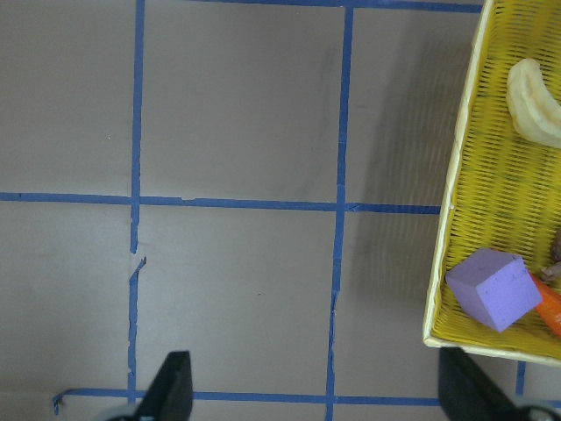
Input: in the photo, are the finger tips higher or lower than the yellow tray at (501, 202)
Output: The finger tips are lower in the photo.
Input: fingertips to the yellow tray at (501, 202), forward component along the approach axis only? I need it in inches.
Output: Something like 13.0 inches.
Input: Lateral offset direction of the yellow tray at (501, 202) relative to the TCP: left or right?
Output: Pretty sure it's right.
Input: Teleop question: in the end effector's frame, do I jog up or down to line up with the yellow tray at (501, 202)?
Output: Go up.
